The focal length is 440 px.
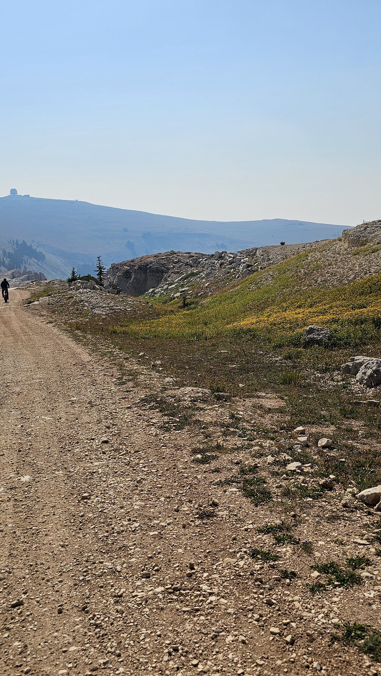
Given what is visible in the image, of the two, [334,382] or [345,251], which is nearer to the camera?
[334,382]

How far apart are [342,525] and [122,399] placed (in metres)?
9.80

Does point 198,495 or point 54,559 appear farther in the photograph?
point 198,495

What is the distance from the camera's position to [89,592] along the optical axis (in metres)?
6.84

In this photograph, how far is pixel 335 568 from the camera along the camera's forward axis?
683 centimetres

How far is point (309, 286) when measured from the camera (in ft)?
116

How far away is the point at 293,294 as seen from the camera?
34940mm

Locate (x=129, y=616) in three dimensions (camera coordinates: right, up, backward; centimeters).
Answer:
(-84, -390, -633)

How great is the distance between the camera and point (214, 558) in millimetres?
7367

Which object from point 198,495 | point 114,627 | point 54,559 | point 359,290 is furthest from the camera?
point 359,290

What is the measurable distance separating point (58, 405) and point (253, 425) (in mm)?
7119

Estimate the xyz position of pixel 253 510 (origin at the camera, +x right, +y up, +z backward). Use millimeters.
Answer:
(1240, -3353, -8603)

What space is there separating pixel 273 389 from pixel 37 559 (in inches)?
423

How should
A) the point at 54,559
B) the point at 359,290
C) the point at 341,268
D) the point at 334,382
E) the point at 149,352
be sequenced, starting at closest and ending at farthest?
the point at 54,559, the point at 334,382, the point at 149,352, the point at 359,290, the point at 341,268

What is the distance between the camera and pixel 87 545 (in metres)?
7.94

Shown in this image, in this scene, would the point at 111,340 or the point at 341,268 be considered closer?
the point at 111,340

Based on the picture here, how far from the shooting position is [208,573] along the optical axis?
7038 mm

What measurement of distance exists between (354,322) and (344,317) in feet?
4.32

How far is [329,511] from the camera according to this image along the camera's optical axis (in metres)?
8.38

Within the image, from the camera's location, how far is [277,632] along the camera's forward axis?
581 centimetres

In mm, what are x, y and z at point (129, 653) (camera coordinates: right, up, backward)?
(-765, -3998, -5740)

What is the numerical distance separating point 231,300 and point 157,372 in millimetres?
23360

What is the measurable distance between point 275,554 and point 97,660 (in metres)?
3.07
